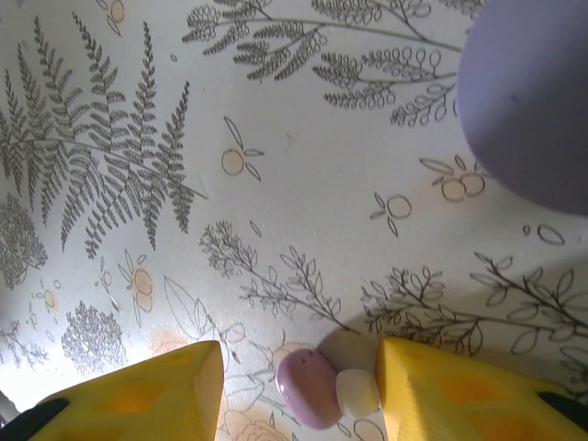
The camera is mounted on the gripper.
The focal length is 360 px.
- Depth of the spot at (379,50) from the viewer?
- 8.3 cm
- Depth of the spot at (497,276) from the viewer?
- 7.8 cm
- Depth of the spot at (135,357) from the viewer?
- 15.3 cm
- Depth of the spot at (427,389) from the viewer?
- 6.5 cm
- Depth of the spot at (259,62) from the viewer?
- 10.0 cm
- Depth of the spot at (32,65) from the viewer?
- 16.0 cm
